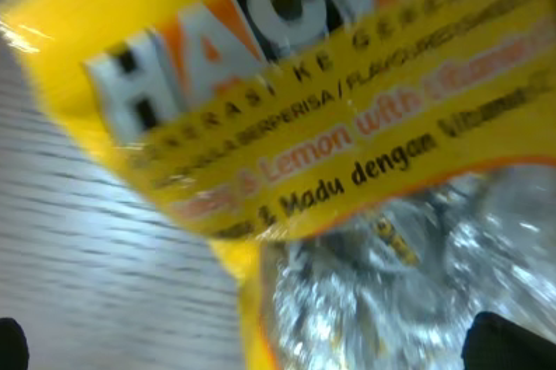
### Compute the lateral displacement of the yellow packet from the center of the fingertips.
Right: 16 mm.

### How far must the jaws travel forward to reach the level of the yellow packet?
20 mm.

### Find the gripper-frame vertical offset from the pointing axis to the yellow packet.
Up: 51 mm.

